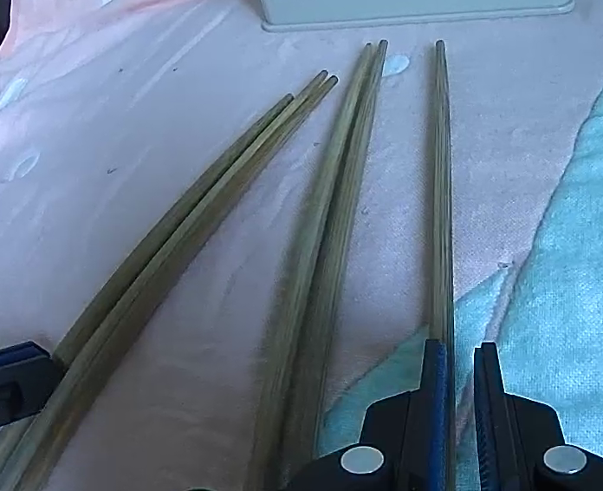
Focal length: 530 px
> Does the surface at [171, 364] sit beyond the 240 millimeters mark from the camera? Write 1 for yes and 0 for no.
0
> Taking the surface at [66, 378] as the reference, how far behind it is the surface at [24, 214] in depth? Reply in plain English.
Roughly 95 millimeters farther from the camera.
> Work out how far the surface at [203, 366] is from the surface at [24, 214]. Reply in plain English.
Close to 172 millimeters.
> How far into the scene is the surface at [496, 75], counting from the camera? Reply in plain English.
The depth is 218 millimeters.
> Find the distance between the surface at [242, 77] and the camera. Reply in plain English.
285 millimeters.
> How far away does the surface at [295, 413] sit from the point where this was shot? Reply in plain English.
Roughly 140 millimeters from the viewpoint.
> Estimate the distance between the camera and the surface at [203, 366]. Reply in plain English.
Somewhere near 163 millimeters.
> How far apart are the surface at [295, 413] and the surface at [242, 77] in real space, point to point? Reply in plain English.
I'd say 202 millimeters.
